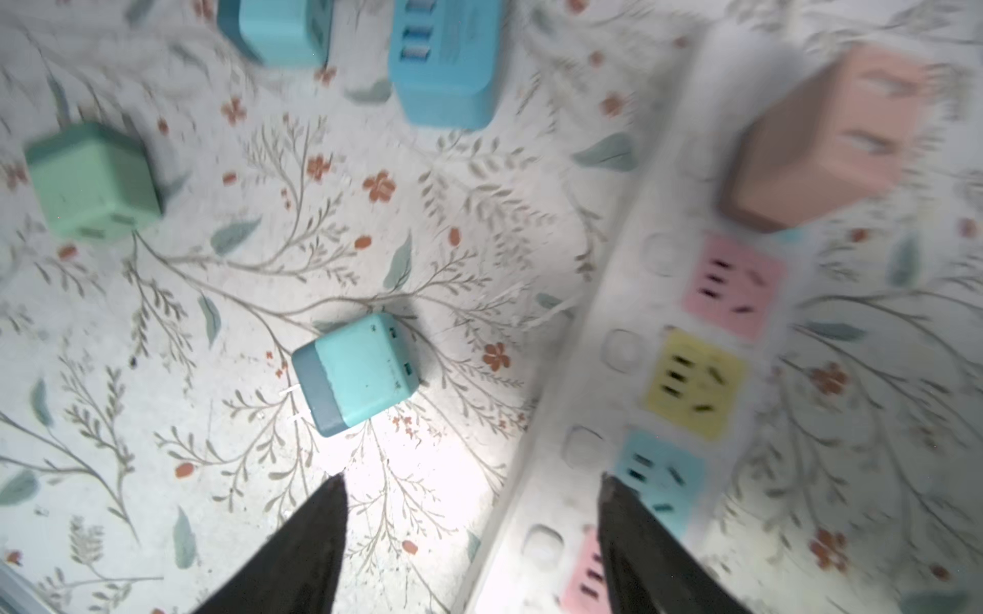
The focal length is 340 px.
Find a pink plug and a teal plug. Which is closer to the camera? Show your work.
Pink plug: at (830, 138), depth ≈ 9.9 cm
Teal plug: at (354, 372), depth ≈ 15.5 cm
Compare the depths: 9.9 < 15.5
Closer to the camera: pink plug
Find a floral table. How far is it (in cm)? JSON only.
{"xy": [372, 223], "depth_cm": 18.5}
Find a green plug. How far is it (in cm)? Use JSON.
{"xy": [92, 180], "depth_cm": 16.8}
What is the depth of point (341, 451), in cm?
18.0
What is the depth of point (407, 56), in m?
0.16
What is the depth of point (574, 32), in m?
0.18
